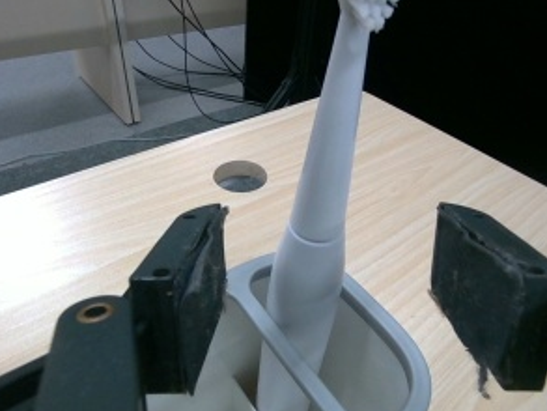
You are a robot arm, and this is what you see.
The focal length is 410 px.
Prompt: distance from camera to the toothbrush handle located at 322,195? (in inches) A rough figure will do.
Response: Depth: 4 in.

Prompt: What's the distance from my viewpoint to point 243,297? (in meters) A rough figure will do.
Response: I'd say 0.14 m.

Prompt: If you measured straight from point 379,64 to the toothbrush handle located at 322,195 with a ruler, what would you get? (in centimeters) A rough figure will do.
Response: 101 cm

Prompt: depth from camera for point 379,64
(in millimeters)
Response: Its depth is about 1013 mm.

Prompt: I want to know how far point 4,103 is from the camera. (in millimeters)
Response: It's roughly 1679 mm from the lens.

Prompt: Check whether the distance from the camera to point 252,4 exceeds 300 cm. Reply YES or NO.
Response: NO

